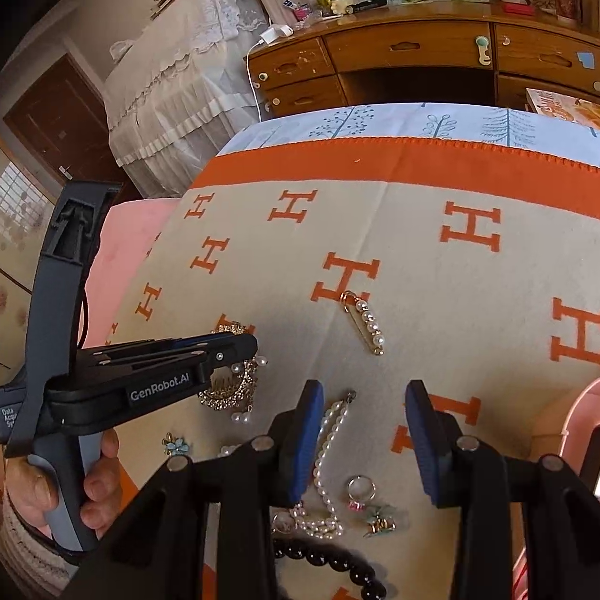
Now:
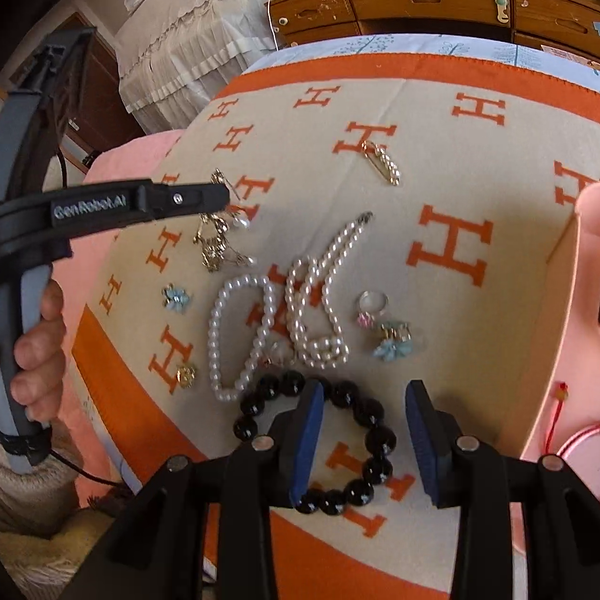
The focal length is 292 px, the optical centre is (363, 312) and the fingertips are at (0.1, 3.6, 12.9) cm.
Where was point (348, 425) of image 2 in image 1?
[346, 581]
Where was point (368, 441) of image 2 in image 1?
[363, 593]
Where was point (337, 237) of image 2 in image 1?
[323, 418]
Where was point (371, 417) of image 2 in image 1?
[364, 578]
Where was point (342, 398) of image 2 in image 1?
[340, 565]
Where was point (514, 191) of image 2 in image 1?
[507, 351]
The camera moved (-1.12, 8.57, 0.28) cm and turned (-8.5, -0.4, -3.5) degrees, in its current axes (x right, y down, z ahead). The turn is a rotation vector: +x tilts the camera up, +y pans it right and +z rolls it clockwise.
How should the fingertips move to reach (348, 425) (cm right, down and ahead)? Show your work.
Same point in image 1: (346, 581)
Lens distortion: too large to triangulate
Depth by eye ≈ 14.6 cm
Right of the camera ≈ -0.8 cm
Down from the camera ≈ 6.0 cm
From the fingertips = (right, down, depth) - fingertips = (-0.8, 6.0, 14.6) - (0.1, 3.6, 12.9) = (-0.9, 2.4, 1.7) cm
Between the fingers? no
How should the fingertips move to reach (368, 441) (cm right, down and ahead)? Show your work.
Same point in image 1: (363, 593)
Lens distortion: too large to triangulate
Depth by eye ≈ 13.0 cm
Right of the camera ≈ 0.2 cm
Down from the camera ≈ 6.1 cm
From the fingertips = (right, down, depth) - fingertips = (0.2, 6.1, 13.0) - (0.1, 3.6, 12.9) = (0.1, 2.5, 0.1) cm
Between the fingers? no
